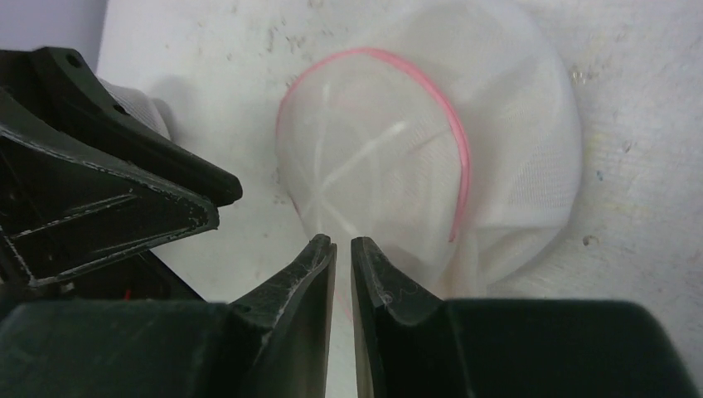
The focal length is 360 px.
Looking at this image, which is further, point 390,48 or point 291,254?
point 291,254

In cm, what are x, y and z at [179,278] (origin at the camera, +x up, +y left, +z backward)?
(-8.8, 18.8, -39.7)

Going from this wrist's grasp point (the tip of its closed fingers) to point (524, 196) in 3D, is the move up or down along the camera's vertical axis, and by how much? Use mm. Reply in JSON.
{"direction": "up", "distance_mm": 19}

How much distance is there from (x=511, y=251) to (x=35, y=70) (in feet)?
0.79

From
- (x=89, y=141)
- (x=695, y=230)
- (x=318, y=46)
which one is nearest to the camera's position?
(x=695, y=230)

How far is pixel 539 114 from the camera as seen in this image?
145mm

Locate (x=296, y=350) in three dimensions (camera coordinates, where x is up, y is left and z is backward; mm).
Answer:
(-26, 9, -62)

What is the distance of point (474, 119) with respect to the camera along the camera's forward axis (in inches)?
5.95

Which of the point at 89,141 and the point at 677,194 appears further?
the point at 89,141

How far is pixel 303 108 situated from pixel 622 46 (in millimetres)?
160

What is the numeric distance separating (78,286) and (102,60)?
1.210ft

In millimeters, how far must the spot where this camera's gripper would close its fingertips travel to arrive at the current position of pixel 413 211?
33

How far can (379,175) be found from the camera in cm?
16.3

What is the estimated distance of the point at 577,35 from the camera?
6.97 inches

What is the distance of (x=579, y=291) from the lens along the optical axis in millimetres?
171

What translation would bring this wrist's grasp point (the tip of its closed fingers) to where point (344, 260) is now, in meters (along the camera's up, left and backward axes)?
(-0.013, -0.001, -0.029)

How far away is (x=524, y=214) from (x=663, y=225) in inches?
2.64

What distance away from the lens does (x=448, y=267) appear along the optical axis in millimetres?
154

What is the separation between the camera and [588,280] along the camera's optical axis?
16.9 cm

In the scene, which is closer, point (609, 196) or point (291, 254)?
point (609, 196)

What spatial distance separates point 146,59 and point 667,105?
20.81 inches

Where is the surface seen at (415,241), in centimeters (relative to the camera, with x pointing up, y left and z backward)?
(-1.8, -2.8, -14.9)

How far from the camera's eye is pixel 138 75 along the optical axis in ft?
1.57

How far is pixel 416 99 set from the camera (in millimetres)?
158

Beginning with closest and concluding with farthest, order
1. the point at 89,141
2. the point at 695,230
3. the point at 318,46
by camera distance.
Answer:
the point at 695,230
the point at 89,141
the point at 318,46

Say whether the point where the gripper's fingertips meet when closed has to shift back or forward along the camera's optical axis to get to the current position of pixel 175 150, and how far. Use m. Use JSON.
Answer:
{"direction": "forward", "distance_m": 0.035}

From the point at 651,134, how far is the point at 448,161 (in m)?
0.10
